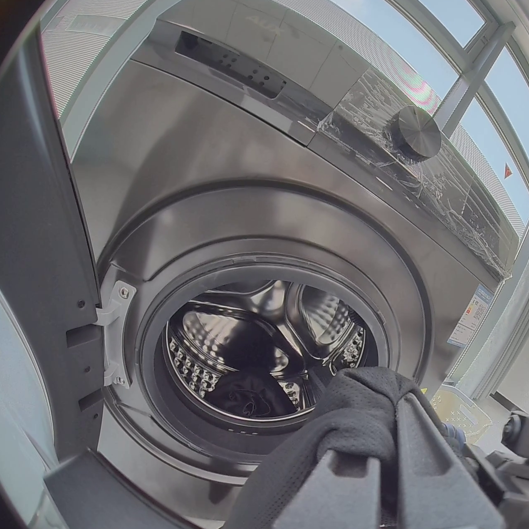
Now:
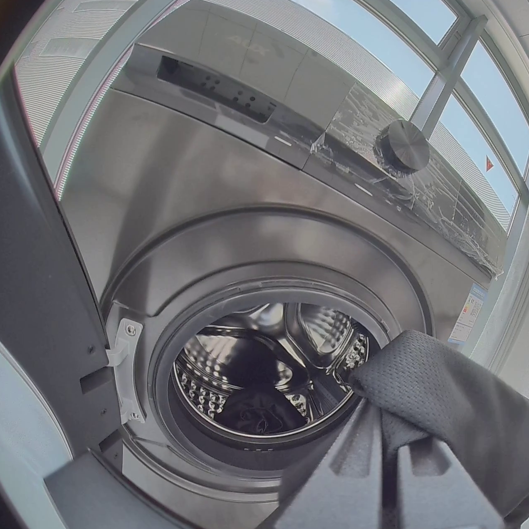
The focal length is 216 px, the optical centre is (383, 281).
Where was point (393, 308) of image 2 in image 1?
[392, 300]
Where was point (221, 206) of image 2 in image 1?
[224, 176]
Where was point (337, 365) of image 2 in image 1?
[334, 358]
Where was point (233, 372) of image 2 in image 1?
[230, 353]
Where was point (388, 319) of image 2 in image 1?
[385, 311]
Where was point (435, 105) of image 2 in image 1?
[457, 107]
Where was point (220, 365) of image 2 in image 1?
[218, 345]
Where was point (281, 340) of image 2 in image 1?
[280, 326]
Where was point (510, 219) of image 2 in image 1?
[525, 229]
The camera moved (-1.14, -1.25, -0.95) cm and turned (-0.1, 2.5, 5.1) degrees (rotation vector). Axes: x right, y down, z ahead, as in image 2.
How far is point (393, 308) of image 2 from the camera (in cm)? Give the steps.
In image 1: (392, 300)
Lens distortion: small
Corrected for the turn = (392, 300) rotated by (0.1, -2.5, -5.1) degrees = (384, 299)
Parallax in x = 384 - 393 = -9 px, too small to triangulate
Depth ≈ 28.1 cm
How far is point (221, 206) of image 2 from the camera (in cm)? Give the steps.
In image 1: (224, 176)
Lens distortion: too large to triangulate
Depth ≈ 14.5 cm
